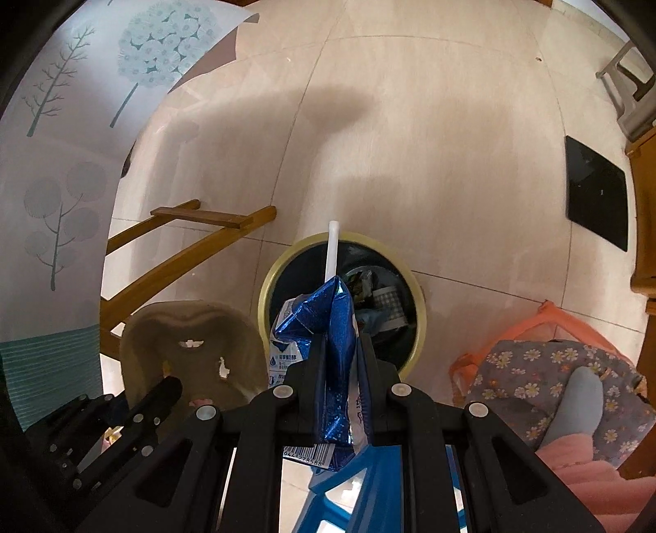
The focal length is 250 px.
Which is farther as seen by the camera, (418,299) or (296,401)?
(418,299)

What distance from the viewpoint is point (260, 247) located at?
753mm

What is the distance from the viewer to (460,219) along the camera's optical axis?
57.4 cm

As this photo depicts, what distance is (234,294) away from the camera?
2.588 ft

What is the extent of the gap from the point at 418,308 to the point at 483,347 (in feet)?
1.20

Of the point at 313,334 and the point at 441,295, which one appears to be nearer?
the point at 313,334

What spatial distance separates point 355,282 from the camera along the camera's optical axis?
1.908 feet

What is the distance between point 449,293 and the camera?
0.59m

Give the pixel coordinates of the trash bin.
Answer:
(388, 273)

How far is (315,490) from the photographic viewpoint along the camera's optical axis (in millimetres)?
499

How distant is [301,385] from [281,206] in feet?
2.34

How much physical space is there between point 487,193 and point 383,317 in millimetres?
429

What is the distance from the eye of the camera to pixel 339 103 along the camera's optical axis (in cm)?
66.8

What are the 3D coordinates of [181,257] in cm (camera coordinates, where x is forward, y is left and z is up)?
(43.4, 32.0, 4.9)

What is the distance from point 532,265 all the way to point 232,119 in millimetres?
1174

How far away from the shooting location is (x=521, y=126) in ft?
1.61

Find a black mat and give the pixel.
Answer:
[596,204]

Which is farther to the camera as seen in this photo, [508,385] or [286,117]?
[286,117]

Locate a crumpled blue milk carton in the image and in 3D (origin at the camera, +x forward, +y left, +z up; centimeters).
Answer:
(328, 328), at (12.3, 0.5, -2.3)

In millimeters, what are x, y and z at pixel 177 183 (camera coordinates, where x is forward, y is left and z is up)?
(908, 741, 451)

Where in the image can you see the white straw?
(332, 250)
